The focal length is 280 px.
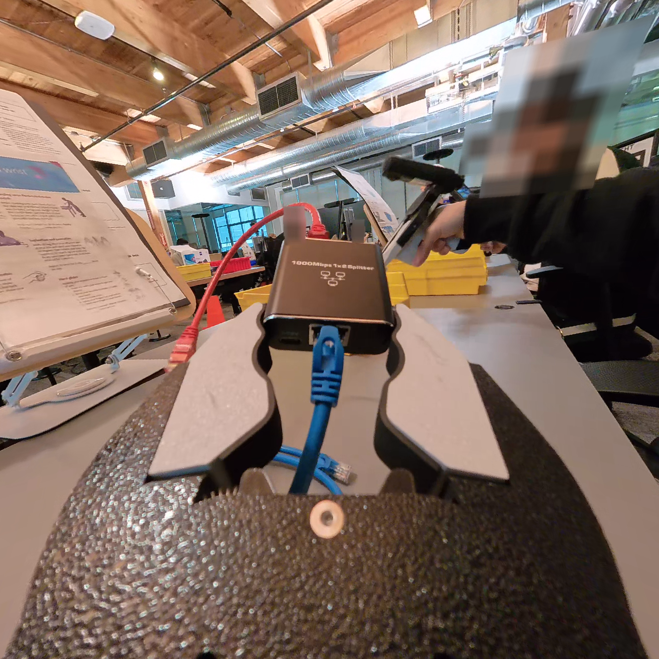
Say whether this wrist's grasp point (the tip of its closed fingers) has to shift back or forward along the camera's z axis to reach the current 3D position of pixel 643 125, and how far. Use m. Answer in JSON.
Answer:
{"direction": "forward", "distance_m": 3.643}

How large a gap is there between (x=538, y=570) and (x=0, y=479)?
43.1 cm

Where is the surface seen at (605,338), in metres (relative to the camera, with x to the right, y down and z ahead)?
(0.837, 0.028, 0.838)

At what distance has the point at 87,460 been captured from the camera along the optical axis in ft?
0.92

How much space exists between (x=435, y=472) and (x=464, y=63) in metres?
4.70

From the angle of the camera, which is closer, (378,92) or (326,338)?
(326,338)

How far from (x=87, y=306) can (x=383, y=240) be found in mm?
1098

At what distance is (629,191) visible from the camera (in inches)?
12.29

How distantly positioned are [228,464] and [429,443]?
47 millimetres

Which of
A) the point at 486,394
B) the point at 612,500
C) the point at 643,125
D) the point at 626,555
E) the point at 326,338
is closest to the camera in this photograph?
the point at 486,394

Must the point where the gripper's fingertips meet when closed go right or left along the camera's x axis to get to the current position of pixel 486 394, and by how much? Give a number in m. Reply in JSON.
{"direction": "right", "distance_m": 0.045}

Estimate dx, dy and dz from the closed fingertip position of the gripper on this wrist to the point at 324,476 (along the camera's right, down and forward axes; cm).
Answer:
(-0.3, 12.3, 6.7)

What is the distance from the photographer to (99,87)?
3501mm

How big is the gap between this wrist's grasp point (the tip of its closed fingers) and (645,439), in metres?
1.50

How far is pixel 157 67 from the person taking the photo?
3.64 m

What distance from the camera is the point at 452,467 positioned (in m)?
0.06

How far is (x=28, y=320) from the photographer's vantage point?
32.0cm

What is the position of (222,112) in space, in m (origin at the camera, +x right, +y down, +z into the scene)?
(-1.824, -3.716, 4.732)

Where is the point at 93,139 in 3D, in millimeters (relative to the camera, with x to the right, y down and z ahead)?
(-4198, -3380, 4918)

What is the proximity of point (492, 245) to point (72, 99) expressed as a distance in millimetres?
6501

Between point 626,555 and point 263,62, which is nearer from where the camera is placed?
point 626,555

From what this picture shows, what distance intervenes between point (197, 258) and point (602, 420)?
2.76 meters

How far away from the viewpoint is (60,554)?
4.8 centimetres

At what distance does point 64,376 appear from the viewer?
226.6 cm

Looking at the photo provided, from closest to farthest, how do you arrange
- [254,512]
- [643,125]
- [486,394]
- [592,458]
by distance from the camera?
[254,512], [486,394], [592,458], [643,125]

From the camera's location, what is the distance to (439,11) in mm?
3065
